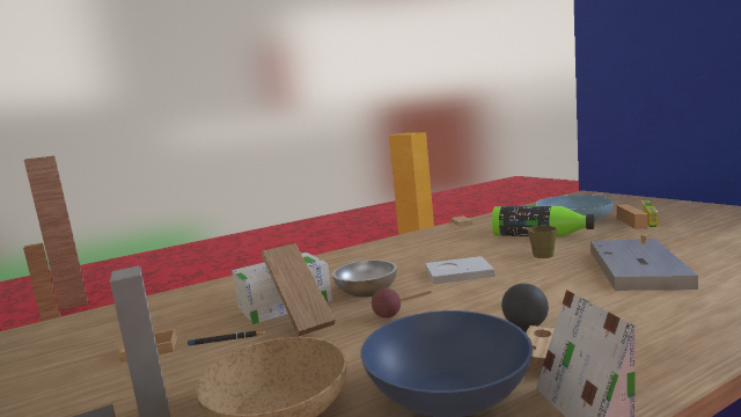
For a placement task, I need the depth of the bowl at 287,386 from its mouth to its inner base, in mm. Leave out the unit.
39
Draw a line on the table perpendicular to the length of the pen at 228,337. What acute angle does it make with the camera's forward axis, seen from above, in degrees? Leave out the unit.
6
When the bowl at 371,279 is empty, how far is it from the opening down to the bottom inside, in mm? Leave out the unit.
33
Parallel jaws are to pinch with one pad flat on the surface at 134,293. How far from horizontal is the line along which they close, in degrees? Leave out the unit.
0
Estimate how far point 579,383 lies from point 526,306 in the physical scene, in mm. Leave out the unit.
160
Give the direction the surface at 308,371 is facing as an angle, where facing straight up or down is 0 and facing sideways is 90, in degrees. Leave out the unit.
38
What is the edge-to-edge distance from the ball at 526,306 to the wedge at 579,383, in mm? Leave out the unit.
100
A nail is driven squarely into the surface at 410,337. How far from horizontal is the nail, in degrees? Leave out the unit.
31
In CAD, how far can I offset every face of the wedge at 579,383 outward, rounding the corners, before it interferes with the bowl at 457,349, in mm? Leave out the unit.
21
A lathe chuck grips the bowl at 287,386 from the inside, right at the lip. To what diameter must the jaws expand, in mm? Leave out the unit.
142
